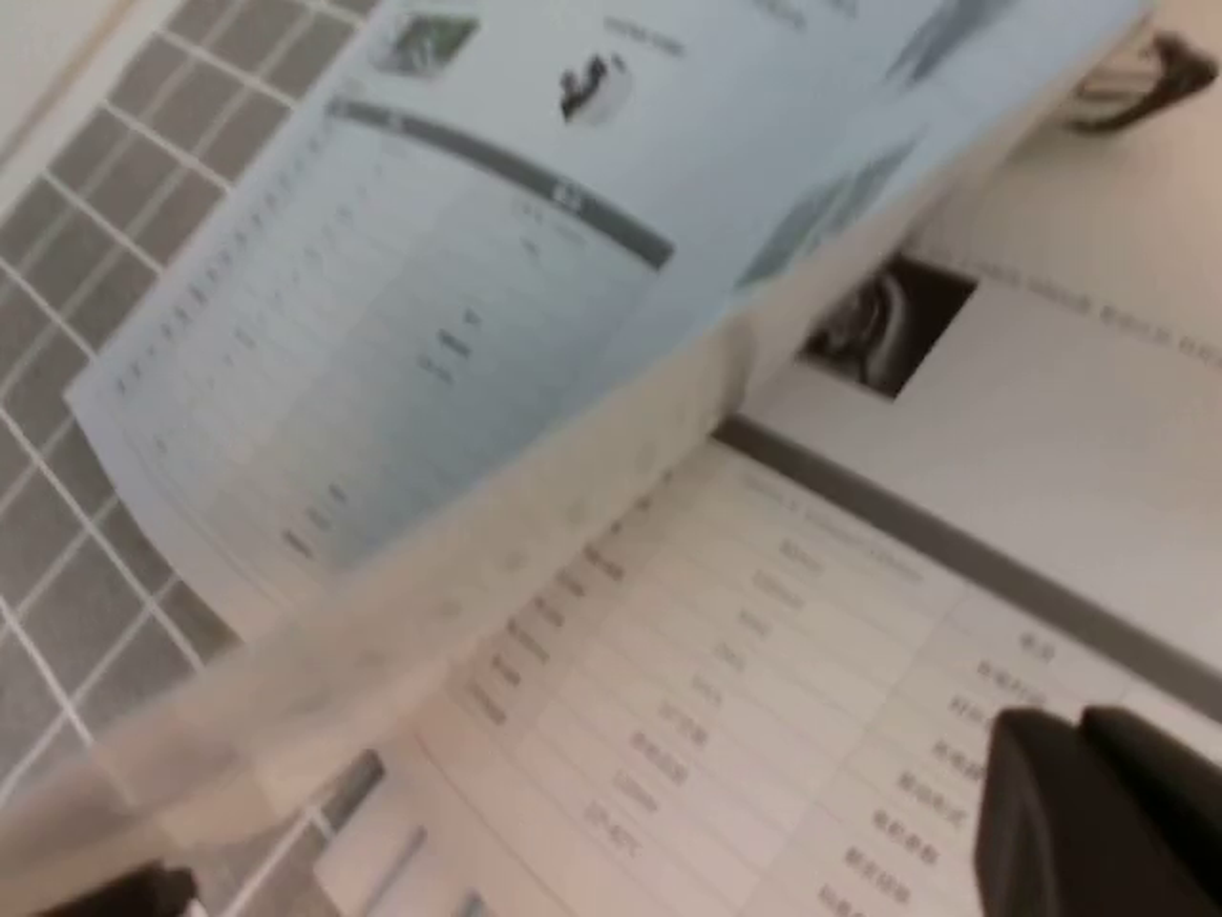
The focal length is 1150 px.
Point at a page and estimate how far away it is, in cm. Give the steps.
Location: (736, 717)
Edge pixels: (453, 681), (1144, 681)
Apparent size = 1144 - 453 = 691 px
Physical size ≈ 14.1 cm
Distance from the camera = focal length × physical size / apparent size = 1150 × 14.1 / 691 = 23.5 cm
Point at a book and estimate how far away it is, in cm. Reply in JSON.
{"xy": [472, 306], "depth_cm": 29.6}
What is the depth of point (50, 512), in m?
0.380
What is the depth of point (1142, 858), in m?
0.086
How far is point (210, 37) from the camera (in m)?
0.461
